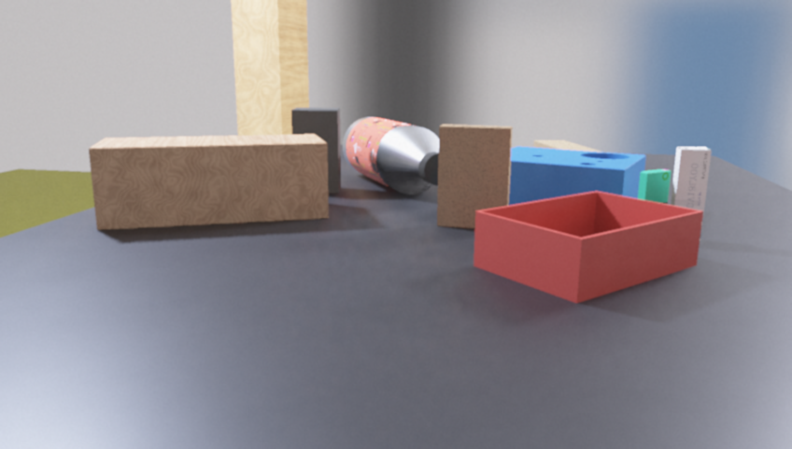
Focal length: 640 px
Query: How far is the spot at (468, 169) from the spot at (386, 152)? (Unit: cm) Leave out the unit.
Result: 14.2
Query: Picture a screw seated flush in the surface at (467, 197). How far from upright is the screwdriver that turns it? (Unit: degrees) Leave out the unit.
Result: 90
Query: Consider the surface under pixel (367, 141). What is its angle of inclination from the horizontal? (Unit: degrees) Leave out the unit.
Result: 65
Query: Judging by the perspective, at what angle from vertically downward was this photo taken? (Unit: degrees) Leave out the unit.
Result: 76
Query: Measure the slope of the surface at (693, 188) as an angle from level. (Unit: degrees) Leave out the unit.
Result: 90
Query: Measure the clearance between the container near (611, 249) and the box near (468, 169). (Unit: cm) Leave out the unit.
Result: 5.3
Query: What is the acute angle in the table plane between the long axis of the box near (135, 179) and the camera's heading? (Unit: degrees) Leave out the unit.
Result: 75
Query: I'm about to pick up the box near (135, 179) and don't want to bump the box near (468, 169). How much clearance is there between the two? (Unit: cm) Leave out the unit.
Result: 9.3
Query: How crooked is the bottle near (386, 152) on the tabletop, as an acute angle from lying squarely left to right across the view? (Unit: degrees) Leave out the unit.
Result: 68
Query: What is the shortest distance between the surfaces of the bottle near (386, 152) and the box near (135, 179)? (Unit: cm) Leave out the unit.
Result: 6.8
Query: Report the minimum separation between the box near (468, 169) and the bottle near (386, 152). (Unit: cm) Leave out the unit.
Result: 6.2
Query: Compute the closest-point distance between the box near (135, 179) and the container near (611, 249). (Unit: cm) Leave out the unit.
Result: 16.9
